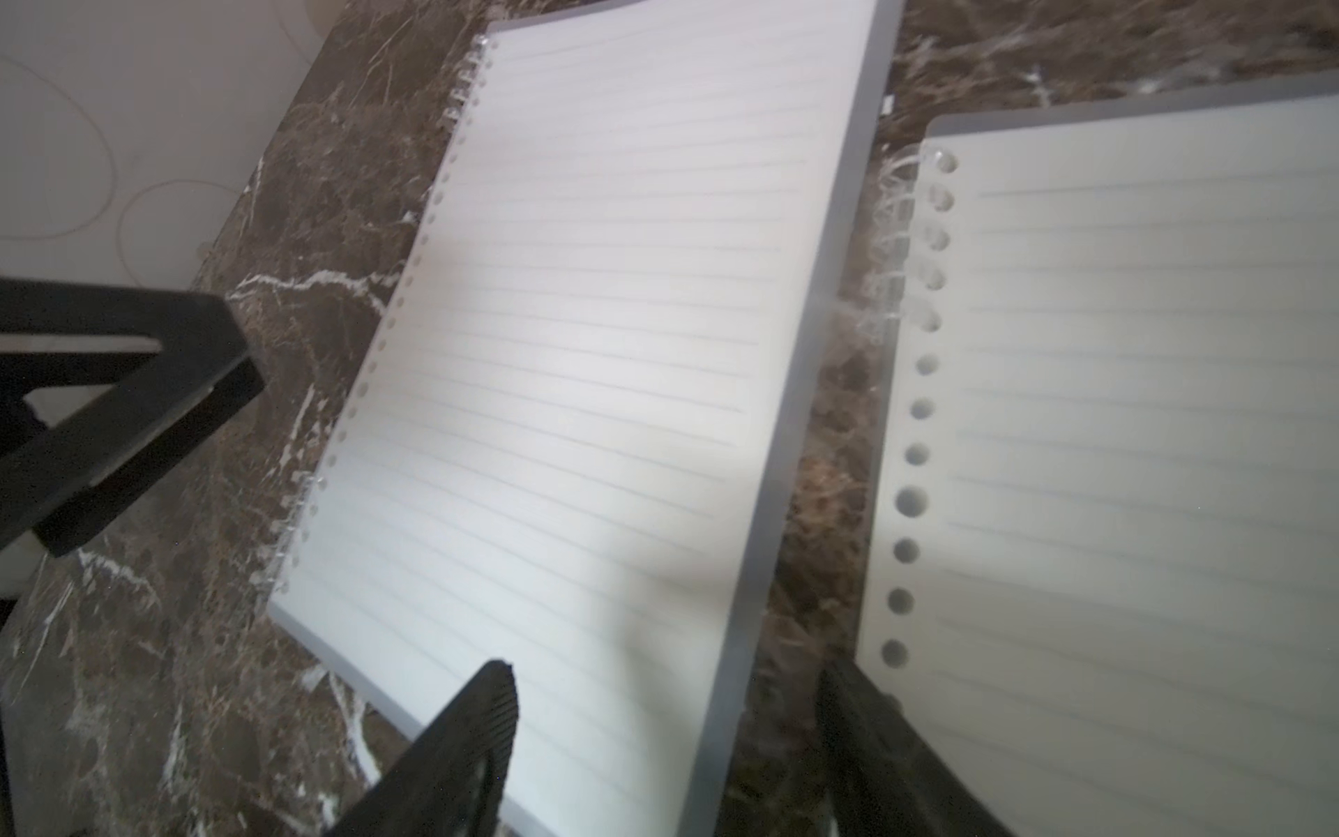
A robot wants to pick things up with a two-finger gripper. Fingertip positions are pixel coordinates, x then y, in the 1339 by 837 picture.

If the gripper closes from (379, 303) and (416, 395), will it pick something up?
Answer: No

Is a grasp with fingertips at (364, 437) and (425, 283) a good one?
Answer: No

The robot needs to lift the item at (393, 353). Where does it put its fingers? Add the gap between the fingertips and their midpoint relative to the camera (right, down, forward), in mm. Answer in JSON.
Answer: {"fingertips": [[328, 434], [441, 322]], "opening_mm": 72, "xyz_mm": [-120, -14, 199]}

